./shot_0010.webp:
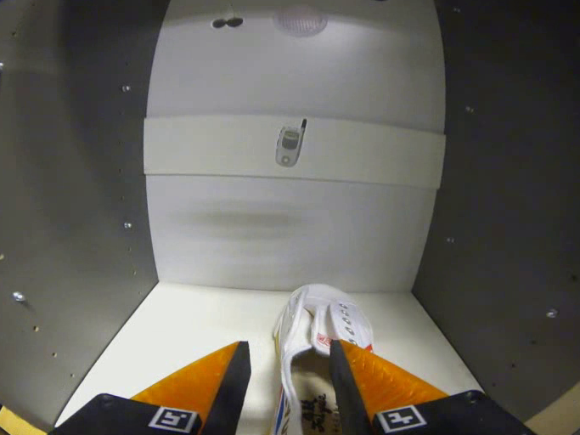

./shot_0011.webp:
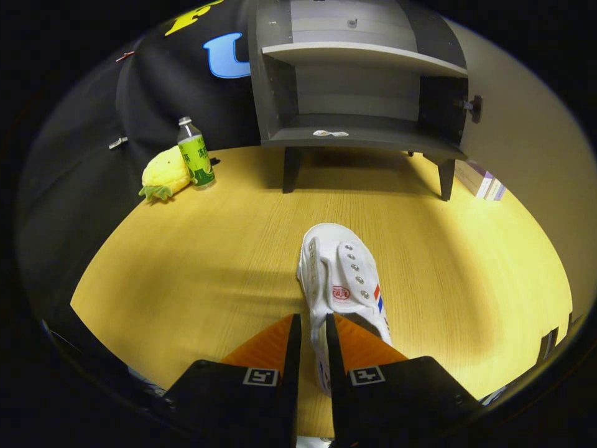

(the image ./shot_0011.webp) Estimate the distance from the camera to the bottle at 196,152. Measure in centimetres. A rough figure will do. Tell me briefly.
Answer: Depth: 38 cm.
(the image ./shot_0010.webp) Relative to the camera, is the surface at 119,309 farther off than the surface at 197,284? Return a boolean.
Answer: False
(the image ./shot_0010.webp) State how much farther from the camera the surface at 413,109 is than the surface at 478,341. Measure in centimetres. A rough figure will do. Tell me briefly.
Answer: Close to 8 cm.
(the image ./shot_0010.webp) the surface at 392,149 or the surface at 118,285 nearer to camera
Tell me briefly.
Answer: The surface at 118,285 is nearer the lens.
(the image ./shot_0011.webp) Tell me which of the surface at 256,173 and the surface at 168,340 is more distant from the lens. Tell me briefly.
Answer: The surface at 256,173 lies farther out.
